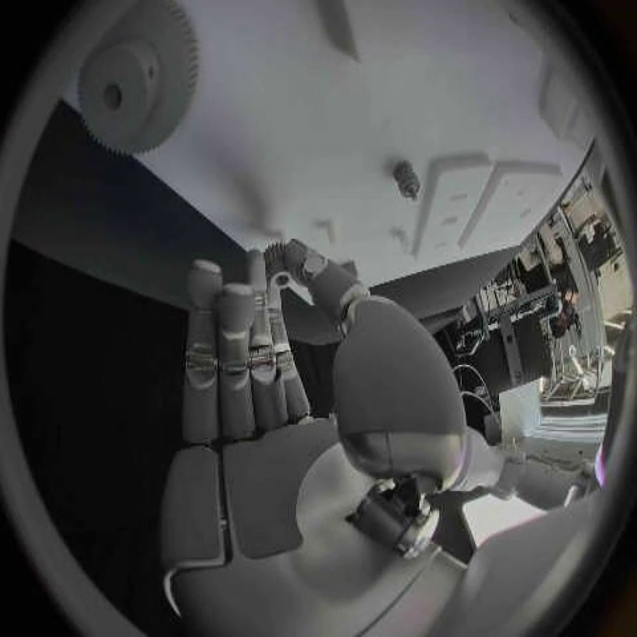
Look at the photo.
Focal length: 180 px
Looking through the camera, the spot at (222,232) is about 133mm away.
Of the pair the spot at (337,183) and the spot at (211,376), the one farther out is the spot at (337,183).
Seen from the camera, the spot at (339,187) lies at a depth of 110mm.
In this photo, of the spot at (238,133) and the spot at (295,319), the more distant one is the spot at (295,319).
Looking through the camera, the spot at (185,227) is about 115mm away.
